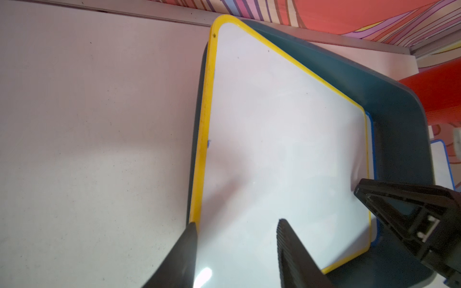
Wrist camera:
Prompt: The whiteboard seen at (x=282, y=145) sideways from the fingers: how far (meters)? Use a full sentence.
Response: The left-right offset of the whiteboard seen at (x=282, y=145) with respect to the end effector is 0.048 m right.

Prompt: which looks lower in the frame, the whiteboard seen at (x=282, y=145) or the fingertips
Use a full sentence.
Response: In the frame, the fingertips appear lower than the whiteboard seen at (x=282, y=145).

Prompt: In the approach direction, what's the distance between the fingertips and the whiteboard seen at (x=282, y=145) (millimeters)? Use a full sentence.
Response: For the fingertips to be even with the whiteboard seen at (x=282, y=145), the arm must advance 70 mm.

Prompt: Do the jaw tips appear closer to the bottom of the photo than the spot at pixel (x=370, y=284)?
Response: No.

